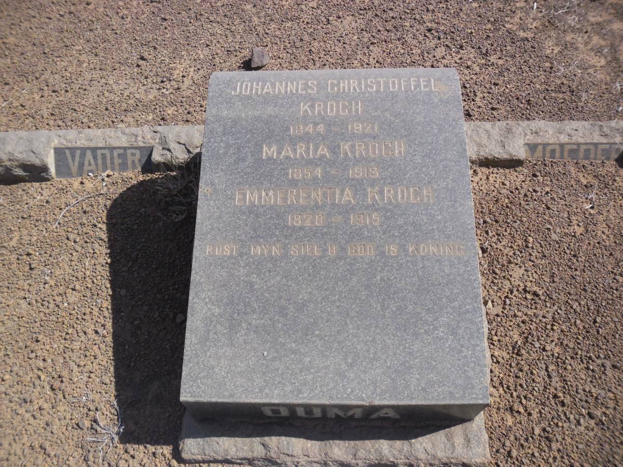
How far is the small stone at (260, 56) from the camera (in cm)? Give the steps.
Edges: (257, 46), (257, 69)
Real span ≈ 10.3 cm
Apparent span = 69 - 46 = 23 px
Focal length ≈ 490 px
Depth = focal length · real span / apparent span = 490 · 10.3 / 23 = 219.4 cm
